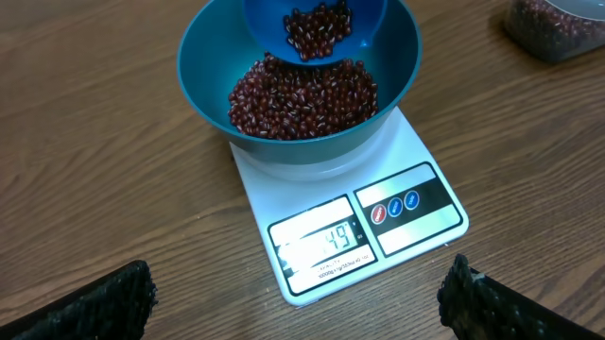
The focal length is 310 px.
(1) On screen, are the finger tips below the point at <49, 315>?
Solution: no
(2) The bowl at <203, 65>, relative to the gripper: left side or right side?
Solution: left
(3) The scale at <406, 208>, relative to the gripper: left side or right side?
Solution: right
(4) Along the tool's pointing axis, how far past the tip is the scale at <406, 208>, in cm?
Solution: 12.9 cm
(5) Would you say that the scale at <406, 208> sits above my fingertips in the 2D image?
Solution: yes
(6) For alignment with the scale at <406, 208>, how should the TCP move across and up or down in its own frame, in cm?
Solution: 7.9 cm right; 5.8 cm down
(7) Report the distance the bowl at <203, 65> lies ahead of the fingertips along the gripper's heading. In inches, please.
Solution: 7.1 in
